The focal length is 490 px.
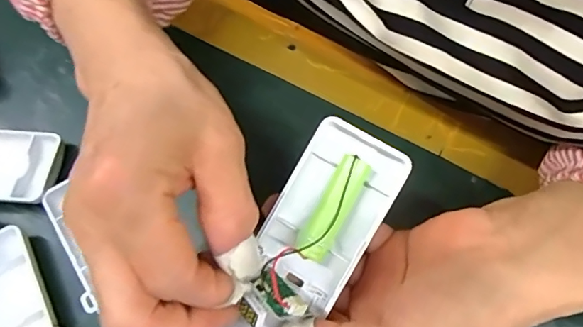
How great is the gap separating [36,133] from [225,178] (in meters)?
0.183

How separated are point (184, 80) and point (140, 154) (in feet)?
0.126

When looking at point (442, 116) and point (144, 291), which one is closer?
point (144, 291)

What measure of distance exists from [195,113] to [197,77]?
0.065ft

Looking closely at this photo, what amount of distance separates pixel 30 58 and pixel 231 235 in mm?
235

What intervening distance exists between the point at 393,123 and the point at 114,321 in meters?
0.200

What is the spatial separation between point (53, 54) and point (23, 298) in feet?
0.513

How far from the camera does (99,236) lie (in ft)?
0.567

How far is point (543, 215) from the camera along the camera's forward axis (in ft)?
0.615

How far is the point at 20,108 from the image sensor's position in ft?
1.090

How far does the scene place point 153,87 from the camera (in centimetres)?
18.7

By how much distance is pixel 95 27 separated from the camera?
0.685ft

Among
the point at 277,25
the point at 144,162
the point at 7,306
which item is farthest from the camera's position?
the point at 277,25

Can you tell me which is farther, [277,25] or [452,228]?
[277,25]

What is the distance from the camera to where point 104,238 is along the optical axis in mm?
172

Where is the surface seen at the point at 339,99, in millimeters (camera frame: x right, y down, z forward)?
(33, -42, 321)

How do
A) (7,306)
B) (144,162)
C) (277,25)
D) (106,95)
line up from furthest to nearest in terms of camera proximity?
(277,25)
(7,306)
(106,95)
(144,162)

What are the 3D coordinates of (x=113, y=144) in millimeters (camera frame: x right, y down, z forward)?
(-58, -6, 170)

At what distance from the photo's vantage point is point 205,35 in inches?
13.53

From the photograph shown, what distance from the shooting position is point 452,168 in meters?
0.294

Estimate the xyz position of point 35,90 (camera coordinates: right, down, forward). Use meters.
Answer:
(-0.164, -0.047, 0.337)

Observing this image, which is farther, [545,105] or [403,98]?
[403,98]

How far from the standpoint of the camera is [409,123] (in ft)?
0.997
